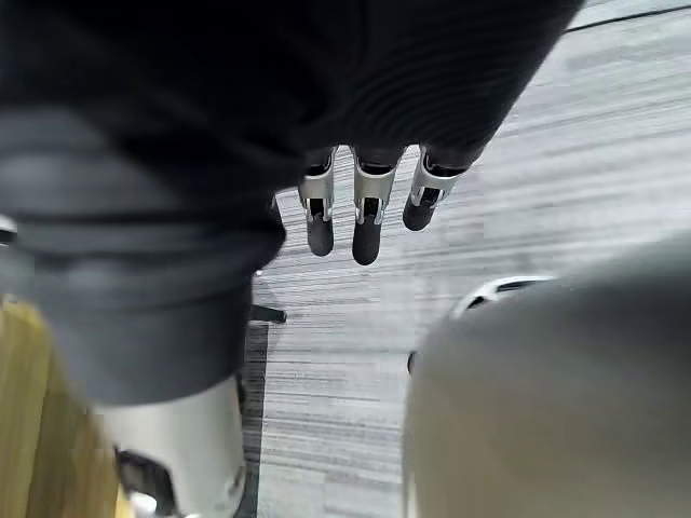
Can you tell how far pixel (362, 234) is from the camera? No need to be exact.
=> 7 inches.
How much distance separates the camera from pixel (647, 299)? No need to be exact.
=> 4 inches.
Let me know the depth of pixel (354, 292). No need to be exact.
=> 25 inches.
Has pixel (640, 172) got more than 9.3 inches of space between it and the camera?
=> Yes.
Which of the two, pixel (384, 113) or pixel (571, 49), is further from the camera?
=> Pixel (571, 49).
